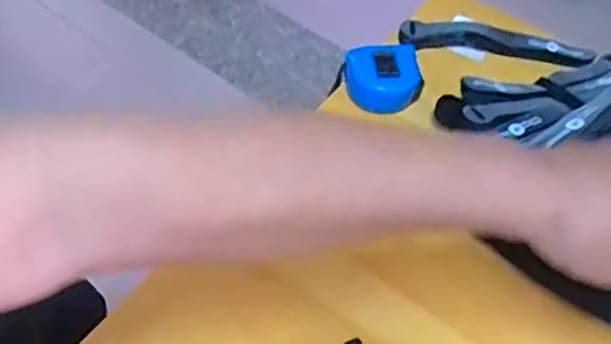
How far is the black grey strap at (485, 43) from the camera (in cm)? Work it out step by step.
Endpoints: (399, 30), (595, 53)
Physical span ≈ 20.7 cm
Span in the image = √((595 - 399)² + (53 - 30)²) = 197 px
Focal length ≈ 670 px
Distance from the camera = focal length × physical span / span in the image = 670 × 20.7 / 197 = 70.4 cm
